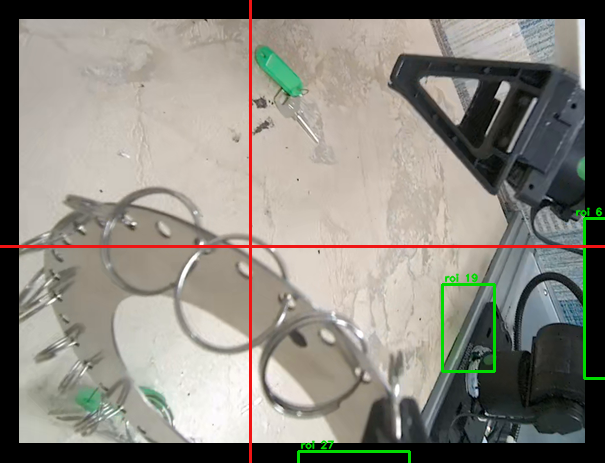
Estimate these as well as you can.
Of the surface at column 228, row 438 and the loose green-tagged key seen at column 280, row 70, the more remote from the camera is the loose green-tagged key seen at column 280, row 70.
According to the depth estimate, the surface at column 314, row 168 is 37.8 cm from the camera.
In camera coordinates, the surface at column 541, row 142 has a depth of 19.5 cm.
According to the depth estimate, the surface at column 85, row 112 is 26.8 cm from the camera.
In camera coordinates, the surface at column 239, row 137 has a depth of 33.2 cm.
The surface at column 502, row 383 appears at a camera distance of 43.4 cm.
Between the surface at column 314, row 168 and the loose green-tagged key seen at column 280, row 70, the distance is 8.2 cm.
